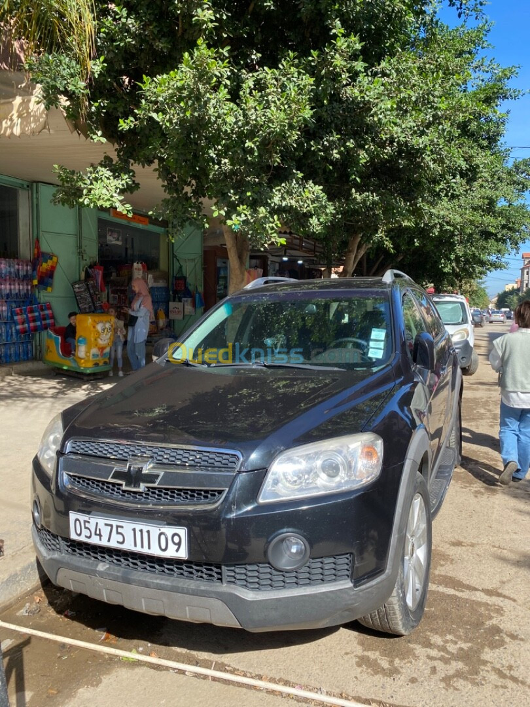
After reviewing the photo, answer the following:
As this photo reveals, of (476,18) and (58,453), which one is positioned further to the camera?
(476,18)

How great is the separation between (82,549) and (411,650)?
162cm

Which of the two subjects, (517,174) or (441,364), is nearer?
(441,364)

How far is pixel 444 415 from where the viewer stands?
4.26 meters

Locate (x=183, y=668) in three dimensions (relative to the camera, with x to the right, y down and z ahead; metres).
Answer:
(-0.37, 1.43, 2.60)

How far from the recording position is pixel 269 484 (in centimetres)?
229

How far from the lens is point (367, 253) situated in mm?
22781

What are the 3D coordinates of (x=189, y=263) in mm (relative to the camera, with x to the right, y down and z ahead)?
(-2032, -2419, 15391)

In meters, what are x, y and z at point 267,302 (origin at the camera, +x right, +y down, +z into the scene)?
(0.02, -0.35, 3.95)

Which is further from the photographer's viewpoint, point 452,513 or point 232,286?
point 232,286

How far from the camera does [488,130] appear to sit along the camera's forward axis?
16.5m

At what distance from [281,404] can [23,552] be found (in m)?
1.99

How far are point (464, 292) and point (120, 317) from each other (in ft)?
119

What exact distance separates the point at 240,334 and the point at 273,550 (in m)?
1.86

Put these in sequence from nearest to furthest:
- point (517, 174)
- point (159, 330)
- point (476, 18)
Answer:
point (476, 18) < point (159, 330) < point (517, 174)

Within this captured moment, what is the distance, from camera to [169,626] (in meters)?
2.97

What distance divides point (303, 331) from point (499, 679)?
207 cm

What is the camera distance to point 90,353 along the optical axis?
9.34 m

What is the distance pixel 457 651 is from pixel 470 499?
2246 mm

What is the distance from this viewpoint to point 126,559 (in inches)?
97.9

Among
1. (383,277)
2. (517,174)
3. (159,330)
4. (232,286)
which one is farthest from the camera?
(517,174)

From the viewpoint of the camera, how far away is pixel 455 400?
17.0 feet

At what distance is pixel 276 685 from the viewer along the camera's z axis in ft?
8.04
